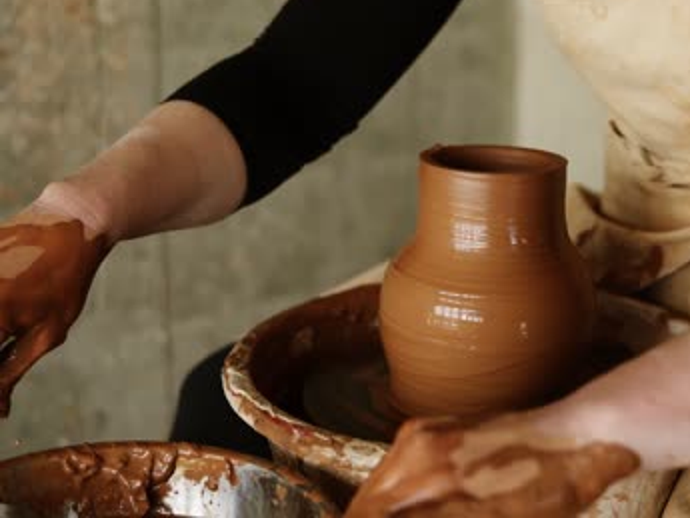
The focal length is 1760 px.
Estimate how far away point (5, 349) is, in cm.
123.8
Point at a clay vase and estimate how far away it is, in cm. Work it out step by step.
Pixel: (485, 287)
Edges: (463, 415), (507, 147)
Size in pixels = sqrt((507 - 463)^2 + (415 - 147)^2) = 272 px
Actual size: about 19.0 cm
Depth = focal length * actual size / size in pixels = 1760 * 19.0 / 272 = 122.9 cm
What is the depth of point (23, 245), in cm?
123.1
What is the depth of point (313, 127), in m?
1.496
